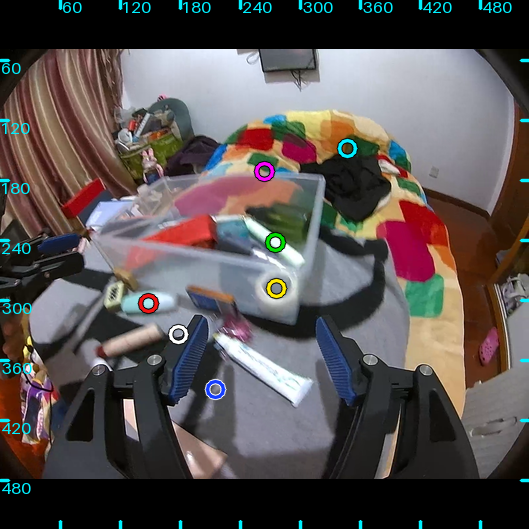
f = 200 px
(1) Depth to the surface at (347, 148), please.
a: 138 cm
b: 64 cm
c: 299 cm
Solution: b
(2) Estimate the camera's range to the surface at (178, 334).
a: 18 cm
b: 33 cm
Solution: a
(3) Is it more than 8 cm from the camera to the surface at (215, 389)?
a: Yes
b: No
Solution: a
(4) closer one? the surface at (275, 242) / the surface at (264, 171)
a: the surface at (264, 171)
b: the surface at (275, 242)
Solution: b
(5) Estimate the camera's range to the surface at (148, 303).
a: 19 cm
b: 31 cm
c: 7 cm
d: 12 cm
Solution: a
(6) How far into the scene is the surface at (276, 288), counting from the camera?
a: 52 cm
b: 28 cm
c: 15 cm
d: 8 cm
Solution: c
